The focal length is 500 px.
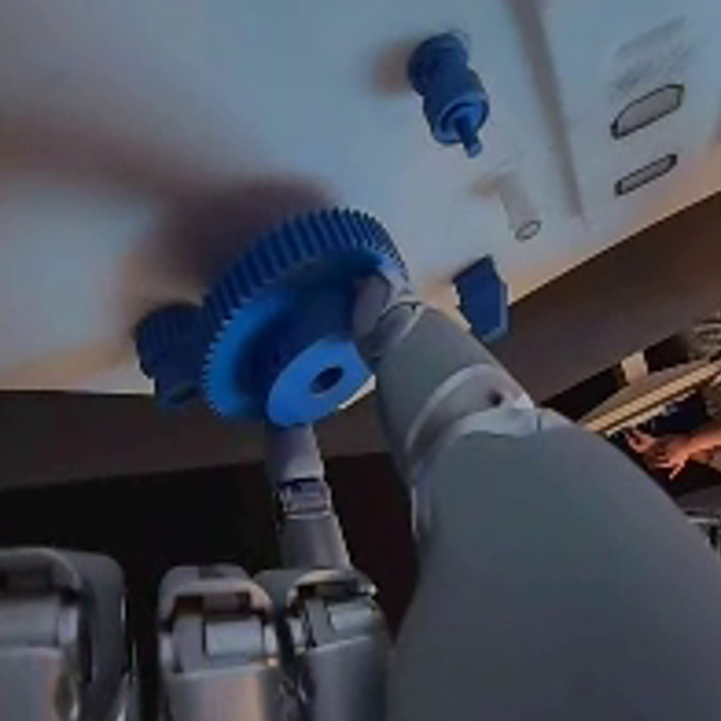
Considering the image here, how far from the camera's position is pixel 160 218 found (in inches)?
4.57

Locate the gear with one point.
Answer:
(307, 314)

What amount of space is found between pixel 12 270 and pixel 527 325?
0.908 feet

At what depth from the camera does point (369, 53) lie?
99 mm

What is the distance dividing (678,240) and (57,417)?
0.32 metres

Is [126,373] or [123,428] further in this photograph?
[123,428]

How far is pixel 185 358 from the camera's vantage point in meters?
0.14

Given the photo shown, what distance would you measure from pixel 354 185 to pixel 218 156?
0.131 ft

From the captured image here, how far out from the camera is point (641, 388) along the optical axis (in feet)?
4.65

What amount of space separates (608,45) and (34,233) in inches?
5.16

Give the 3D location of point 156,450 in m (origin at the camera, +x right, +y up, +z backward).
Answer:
(-0.111, -0.035, -0.257)

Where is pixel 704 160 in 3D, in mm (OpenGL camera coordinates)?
(130, 71, -165)

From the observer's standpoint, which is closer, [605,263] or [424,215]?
[424,215]

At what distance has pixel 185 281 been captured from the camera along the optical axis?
5.49 inches

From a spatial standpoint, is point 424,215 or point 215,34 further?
point 424,215

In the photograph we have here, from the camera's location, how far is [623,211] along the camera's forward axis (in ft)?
0.61

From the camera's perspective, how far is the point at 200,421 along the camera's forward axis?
0.25m

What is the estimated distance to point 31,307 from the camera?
0.12 meters
